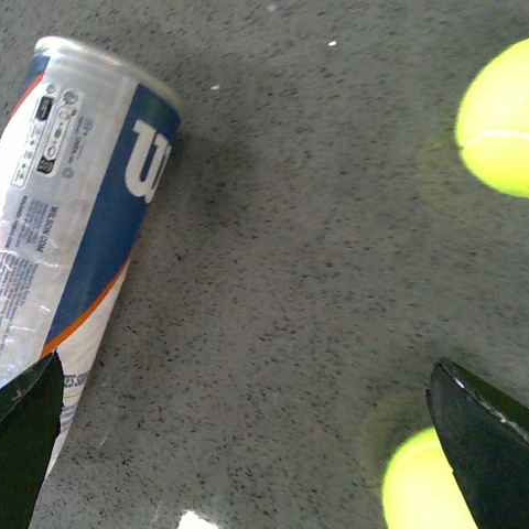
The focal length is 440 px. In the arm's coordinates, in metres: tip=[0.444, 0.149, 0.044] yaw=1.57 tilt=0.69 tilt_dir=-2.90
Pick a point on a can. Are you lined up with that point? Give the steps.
Can: pixel (36, 272)
Going straight down, the gripper lands at: (265, 347)
Offset right in the picture ~ -0.093 m
Offset up in the picture ~ 0.032 m
Picture right, in the arm's axes = (cos(yaw), sin(yaw)) = (cos(1.57), sin(1.57)) = (0.001, 1.000)
Picture up, in the arm's axes = (-sin(yaw), cos(yaw)) = (-1.000, 0.001)
Move = offset right * picture right + offset up * picture up = -0.093 * (0.001, 1.000) + 0.032 * (-1.000, 0.001) = (-0.032, -0.093) m
Goal = tip + move = (0.444, 0.149) + (-0.032, -0.093) = (0.412, 0.056) m
Distance to move = sqrt((-0.032)**2 + (-0.093)**2) = 0.098 m
Lined up (within 0.02 m)? 0.098 >= 0.02, so no
